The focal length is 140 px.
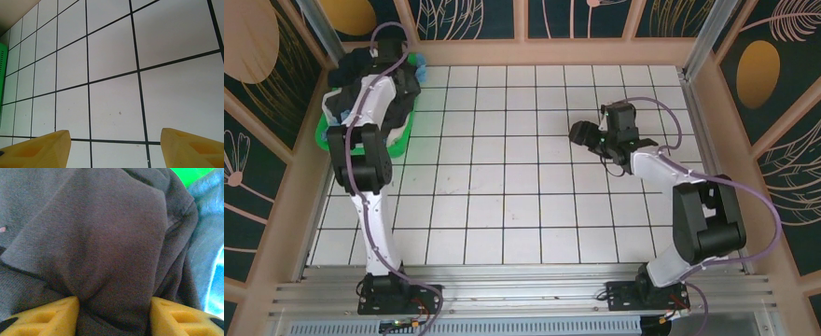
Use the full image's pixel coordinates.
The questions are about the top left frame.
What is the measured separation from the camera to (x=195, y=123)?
0.508 ft

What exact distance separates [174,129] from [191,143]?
17mm

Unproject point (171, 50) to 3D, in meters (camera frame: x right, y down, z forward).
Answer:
(0.078, -0.046, 0.182)

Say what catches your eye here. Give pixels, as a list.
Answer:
- basket (2, 63)

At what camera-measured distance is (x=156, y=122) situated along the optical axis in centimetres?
17.9

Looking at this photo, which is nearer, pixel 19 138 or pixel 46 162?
pixel 46 162

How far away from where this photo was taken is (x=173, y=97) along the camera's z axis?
17.2 cm

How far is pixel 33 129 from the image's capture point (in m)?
0.34

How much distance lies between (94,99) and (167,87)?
12.4 centimetres

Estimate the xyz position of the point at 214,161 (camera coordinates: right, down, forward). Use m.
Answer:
(0.042, 0.031, 0.056)

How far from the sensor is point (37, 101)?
346 millimetres

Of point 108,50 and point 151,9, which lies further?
point 108,50

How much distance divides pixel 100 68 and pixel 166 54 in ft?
0.37

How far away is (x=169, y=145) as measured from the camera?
0.08 metres

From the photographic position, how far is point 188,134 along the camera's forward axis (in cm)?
7.8

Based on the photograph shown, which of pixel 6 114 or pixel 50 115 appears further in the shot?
pixel 6 114

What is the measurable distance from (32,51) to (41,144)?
15.94 inches

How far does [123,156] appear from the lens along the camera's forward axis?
0.20 m
